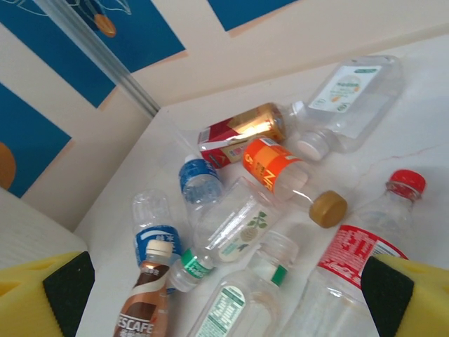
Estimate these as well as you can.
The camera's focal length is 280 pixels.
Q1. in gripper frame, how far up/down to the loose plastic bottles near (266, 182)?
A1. Move 10.3 centimetres down.

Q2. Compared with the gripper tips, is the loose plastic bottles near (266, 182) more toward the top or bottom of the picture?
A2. The loose plastic bottles near (266, 182) is nearer the top of the picture than the gripper tips.

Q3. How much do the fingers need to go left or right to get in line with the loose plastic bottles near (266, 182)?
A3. Looks like 5.2 centimetres to the right.

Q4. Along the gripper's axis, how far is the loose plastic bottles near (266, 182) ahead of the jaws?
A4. Approx. 23.8 centimetres.

